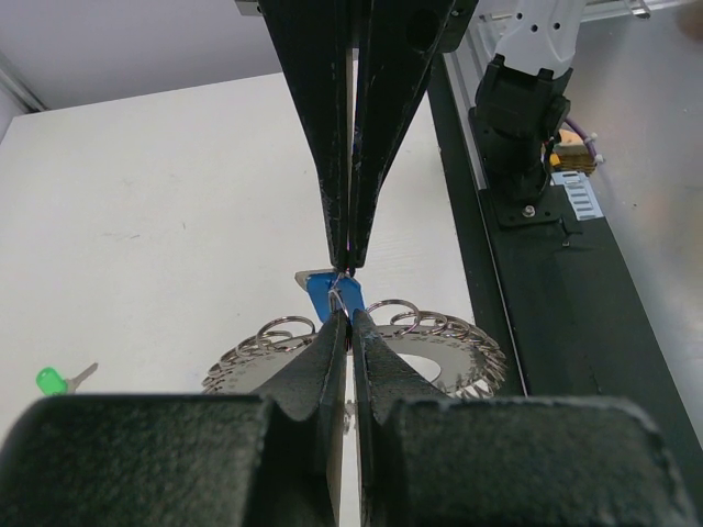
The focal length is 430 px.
Input: Given the surface at <36, 368> and the surface at <344, 301>, return the one farther from the camera. Tell me briefly.
Output: The surface at <36, 368>, by depth.
Input: Work out whether the surface at <235, 313> or the surface at <657, 415> is the more distant one. Tell me briefly.
Output: The surface at <235, 313>, by depth.
Input: Distance from the surface at <344, 301> to the surface at <36, 368>? Tell me briefly.
Output: About 50.6 cm apart.
Input: What's the depth of the surface at <95, 129> in this frame? Tell me briefly.
Output: Around 68.9 cm.
Input: What's the difference between how far the surface at <132, 367> is and how far the surface at <408, 89> is from the camera? Tell me briefly.
Output: Depth difference is 37.0 cm.
Input: In three-dimensional space, how far apart are the surface at <657, 415> and the surface at <408, 89>? Tell me briefly.
Output: Approximately 41.4 cm.
